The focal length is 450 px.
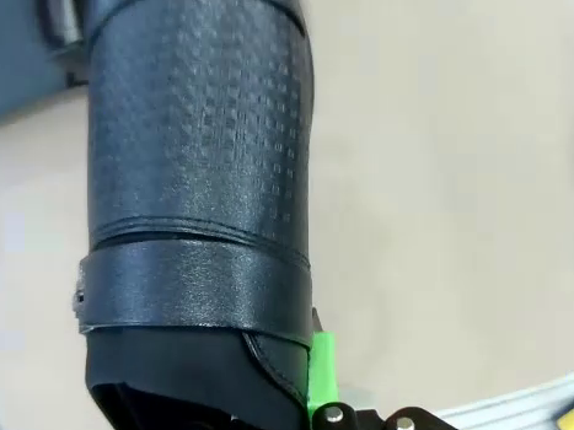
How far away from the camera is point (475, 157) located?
16.69 inches

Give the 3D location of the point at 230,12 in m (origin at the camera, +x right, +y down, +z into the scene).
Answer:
(-0.016, -0.056, 0.115)

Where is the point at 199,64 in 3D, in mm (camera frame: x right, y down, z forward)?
(-23, -40, 112)

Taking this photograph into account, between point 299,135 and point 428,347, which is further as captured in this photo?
point 428,347

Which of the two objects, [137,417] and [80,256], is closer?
[137,417]

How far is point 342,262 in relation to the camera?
43.3 cm

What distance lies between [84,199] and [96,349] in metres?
0.368

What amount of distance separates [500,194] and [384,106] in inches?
5.98

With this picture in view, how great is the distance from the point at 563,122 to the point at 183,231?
1.528ft

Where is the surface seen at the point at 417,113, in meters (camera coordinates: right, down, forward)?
(0.127, -0.101, 0.421)

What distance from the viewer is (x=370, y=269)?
17.06 inches

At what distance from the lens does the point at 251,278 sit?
106 millimetres

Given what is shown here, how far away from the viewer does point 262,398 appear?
101 millimetres

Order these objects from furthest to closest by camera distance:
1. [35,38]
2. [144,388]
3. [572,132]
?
[572,132], [35,38], [144,388]

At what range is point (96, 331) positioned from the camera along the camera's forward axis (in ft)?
0.352

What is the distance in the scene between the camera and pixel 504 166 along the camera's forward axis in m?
0.424

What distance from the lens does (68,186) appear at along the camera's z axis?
0.430 m

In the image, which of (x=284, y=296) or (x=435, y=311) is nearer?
(x=284, y=296)

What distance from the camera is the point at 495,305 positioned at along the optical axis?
0.435 metres

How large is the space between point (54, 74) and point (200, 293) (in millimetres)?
353

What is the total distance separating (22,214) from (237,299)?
432mm

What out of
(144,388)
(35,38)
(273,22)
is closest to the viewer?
(144,388)

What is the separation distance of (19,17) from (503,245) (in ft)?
1.744
